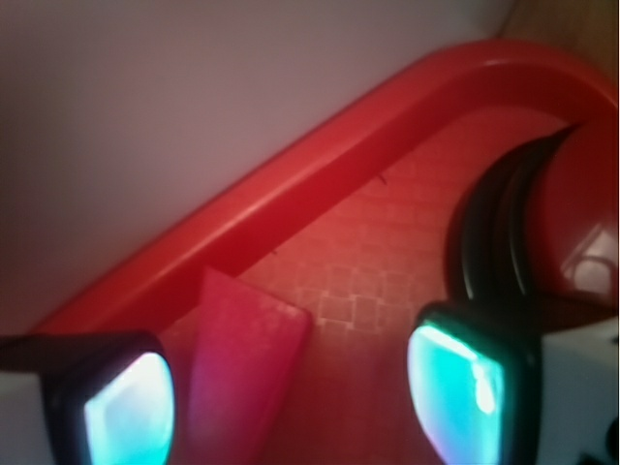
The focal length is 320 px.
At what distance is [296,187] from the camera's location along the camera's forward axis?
3.63 inches

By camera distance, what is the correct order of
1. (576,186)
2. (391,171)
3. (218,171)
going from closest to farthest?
(576,186)
(218,171)
(391,171)

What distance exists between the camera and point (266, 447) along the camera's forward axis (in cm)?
8.6

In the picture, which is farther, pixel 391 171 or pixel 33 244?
pixel 391 171

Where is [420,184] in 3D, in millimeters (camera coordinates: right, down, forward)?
(42, -17, 104)

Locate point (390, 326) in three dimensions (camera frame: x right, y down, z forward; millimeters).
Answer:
(28, 26, 92)

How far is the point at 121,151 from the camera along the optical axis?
0.064 m

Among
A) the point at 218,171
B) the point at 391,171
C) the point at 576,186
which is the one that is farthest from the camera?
the point at 391,171

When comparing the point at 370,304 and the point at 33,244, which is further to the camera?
the point at 370,304

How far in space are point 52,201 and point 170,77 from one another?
3.5 cm

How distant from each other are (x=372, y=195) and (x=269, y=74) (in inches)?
2.00

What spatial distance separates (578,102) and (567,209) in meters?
0.069

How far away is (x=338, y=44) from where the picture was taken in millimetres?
77

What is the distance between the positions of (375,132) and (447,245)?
41mm

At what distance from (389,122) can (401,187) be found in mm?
21

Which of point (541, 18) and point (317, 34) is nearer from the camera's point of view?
point (317, 34)

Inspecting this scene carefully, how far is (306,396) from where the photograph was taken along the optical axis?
8.8cm

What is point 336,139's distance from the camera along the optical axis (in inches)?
3.70

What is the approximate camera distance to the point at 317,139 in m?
0.094

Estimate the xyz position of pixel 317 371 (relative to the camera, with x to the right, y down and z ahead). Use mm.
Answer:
(6, 38, 90)

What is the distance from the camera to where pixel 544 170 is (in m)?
0.069

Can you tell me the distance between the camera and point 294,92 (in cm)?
8.1
